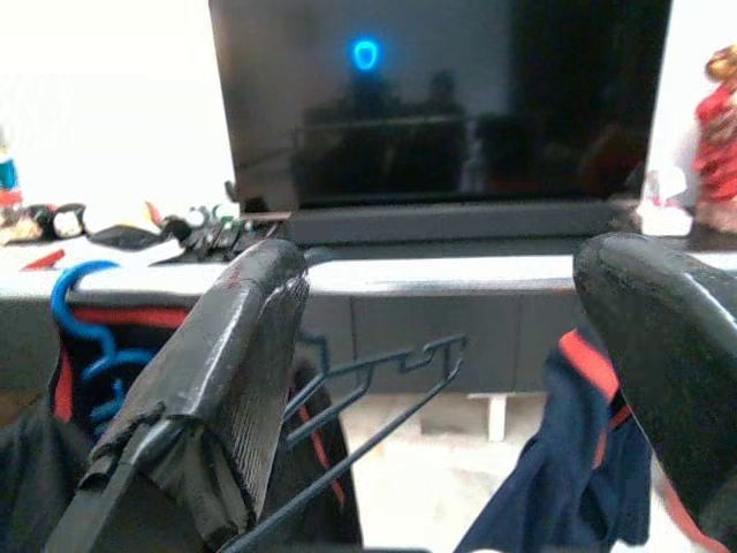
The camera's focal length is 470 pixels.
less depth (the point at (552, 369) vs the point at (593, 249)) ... The point at (593, 249)
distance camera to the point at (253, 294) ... 7 cm
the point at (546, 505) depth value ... 27 cm
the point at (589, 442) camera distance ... 27 cm
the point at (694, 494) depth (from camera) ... 7 cm
